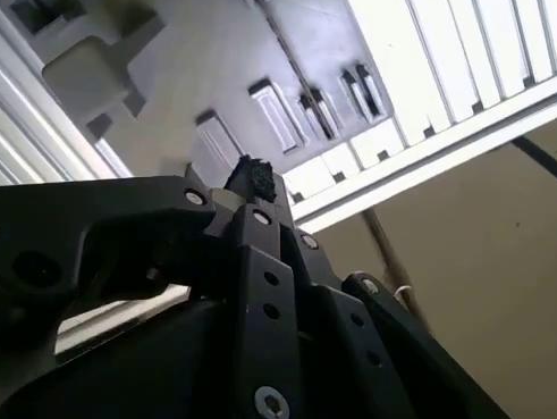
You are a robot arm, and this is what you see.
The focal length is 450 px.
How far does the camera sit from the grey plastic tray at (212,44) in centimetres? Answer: Approx. 31.2cm
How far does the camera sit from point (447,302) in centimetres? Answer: Approx. 159.3cm
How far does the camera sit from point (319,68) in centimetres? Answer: Approx. 32.6cm
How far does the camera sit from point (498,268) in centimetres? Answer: Approx. 152.3cm
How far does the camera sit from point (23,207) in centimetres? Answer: Approx. 7.5cm
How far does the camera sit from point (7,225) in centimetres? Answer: Approx. 7.0cm
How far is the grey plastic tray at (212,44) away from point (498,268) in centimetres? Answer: Approx. 146.6cm
